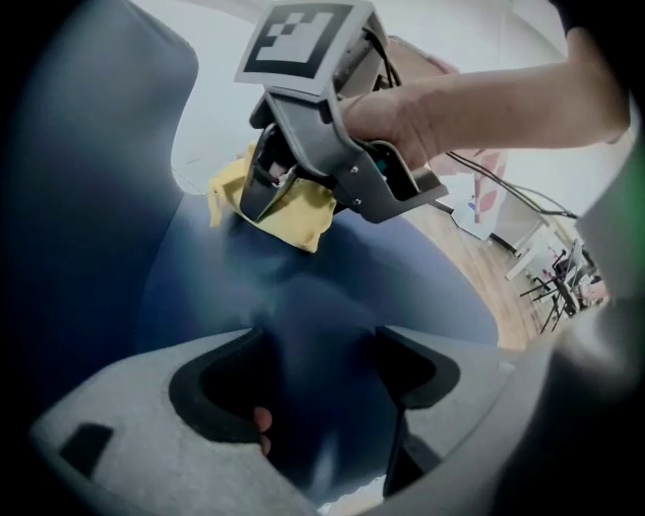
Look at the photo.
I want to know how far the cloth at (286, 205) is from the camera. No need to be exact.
15 centimeters
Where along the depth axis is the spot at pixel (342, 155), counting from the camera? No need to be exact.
9 centimeters
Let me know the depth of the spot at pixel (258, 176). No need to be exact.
11 centimeters
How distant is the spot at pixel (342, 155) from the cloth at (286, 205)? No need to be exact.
8 centimeters
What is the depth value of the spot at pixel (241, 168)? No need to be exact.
14 centimeters
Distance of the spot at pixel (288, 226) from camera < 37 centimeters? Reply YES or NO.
YES
